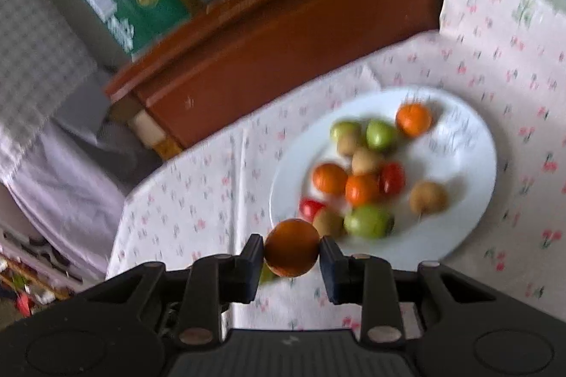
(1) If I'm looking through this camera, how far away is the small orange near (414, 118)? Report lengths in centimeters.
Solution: 26.4 centimeters
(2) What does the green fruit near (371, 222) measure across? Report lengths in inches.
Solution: 0.9 inches
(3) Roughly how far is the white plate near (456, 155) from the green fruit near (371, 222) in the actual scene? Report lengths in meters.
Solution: 0.096 meters
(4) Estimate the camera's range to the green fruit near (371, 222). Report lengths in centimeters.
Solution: 21.9 centimeters
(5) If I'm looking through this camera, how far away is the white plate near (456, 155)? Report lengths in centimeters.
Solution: 23.8 centimeters
